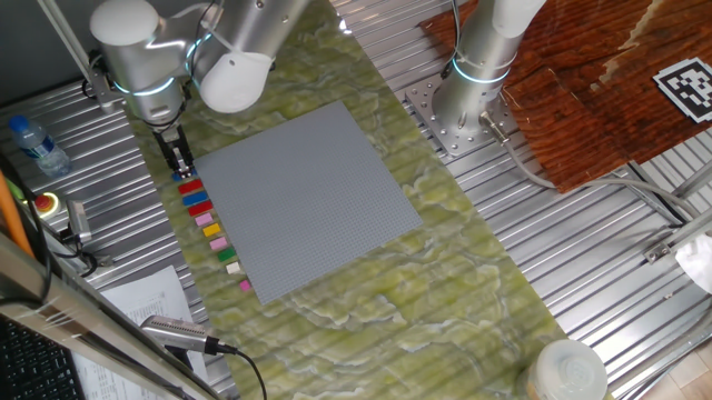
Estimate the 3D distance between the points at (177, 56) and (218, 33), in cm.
8.8
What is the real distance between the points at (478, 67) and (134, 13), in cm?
65.3
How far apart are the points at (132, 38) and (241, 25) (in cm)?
16.8
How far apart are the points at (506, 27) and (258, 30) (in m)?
0.48
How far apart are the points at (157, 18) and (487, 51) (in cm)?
60.8
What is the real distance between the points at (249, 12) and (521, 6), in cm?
48.9
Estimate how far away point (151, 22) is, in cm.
74.8
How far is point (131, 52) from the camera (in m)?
0.76
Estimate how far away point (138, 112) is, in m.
0.90
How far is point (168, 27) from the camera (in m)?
0.76
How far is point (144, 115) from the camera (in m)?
0.89
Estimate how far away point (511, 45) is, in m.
1.00
